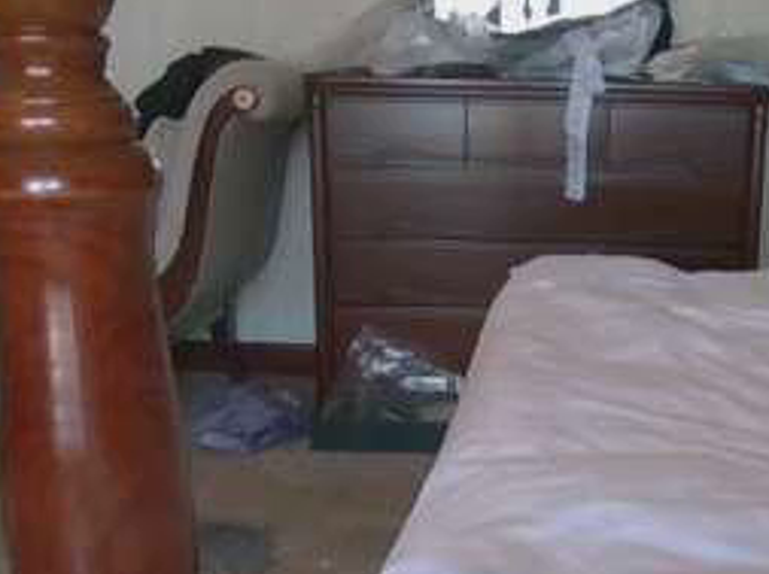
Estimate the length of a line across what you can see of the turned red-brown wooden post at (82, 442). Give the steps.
Real size ~ 8.5 cm
Opposite edges: (2, 451), (177, 432)
Size in pixels = sqrt((177 - 2)**2 + (451 - 432)**2) = 176 px
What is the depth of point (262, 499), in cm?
262.0
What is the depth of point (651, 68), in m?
3.09
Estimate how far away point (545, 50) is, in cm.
301.8
